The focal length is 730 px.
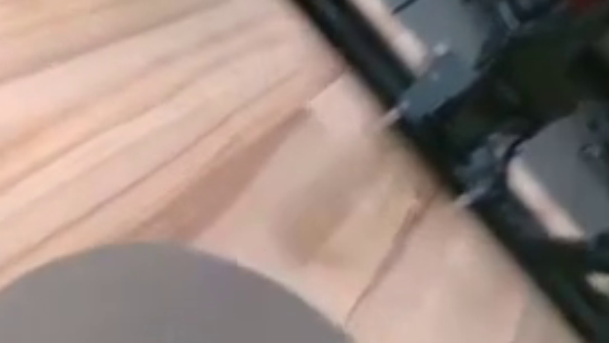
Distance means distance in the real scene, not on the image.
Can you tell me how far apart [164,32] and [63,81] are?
125 millimetres

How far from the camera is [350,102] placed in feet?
2.28

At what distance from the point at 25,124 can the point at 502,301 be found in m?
0.46

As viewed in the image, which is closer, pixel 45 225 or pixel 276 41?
pixel 45 225

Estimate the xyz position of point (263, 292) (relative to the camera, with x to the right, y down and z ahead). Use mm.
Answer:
(-28, 78, 465)

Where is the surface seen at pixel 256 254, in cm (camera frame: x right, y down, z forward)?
(-3.3, 5.6, 48.4)

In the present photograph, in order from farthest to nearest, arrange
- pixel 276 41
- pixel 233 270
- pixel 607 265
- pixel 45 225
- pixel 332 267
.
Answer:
pixel 607 265 > pixel 276 41 > pixel 332 267 > pixel 233 270 > pixel 45 225

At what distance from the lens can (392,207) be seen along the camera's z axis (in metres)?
0.64

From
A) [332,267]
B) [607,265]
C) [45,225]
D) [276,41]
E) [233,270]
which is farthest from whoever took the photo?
[607,265]

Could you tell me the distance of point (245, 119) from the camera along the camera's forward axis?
0.56 m

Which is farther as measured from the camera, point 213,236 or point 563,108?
point 563,108

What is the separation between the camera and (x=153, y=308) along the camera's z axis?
395 mm

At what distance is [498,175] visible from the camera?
0.74 meters

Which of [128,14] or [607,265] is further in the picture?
[607,265]

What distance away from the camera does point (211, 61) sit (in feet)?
1.90

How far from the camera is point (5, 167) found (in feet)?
1.25

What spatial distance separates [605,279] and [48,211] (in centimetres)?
58.0

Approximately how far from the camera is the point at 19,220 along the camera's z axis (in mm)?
368

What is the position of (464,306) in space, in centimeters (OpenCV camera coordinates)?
(13.3, 11.5, 62.9)

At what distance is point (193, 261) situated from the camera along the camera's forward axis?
0.44 meters

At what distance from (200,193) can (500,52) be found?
0.33m

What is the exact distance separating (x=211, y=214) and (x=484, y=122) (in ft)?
1.11

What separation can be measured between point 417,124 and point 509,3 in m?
3.51
